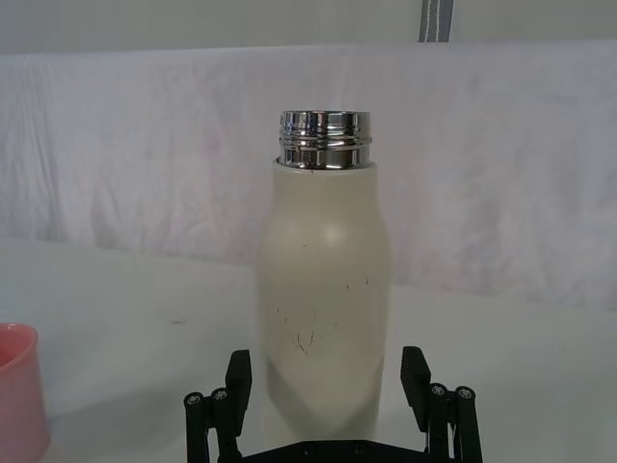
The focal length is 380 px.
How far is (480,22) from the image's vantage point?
2.079 feet

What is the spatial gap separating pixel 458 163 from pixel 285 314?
0.414 meters

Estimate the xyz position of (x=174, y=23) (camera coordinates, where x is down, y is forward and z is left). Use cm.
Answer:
(-43.5, 76.5, 28.2)

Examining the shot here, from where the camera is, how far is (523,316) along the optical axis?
1.428ft

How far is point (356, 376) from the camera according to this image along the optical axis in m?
0.177

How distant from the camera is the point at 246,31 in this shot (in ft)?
2.422

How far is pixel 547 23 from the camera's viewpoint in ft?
2.001

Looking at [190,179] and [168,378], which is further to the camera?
[190,179]

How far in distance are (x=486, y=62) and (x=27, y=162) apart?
0.768 metres

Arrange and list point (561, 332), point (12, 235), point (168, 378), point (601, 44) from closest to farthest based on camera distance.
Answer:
point (168, 378), point (561, 332), point (601, 44), point (12, 235)

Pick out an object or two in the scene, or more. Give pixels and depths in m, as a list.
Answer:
- thermos (324, 327): 0.164 m

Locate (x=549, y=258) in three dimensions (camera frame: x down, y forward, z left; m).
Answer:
(0.029, 0.508, -0.320)

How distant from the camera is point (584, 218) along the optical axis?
0.483 metres

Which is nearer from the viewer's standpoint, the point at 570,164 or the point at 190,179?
the point at 570,164

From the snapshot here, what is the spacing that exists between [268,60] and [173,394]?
1.425ft

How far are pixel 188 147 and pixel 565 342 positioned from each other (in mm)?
558

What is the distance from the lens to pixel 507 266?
525 millimetres

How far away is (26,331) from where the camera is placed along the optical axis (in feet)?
0.829
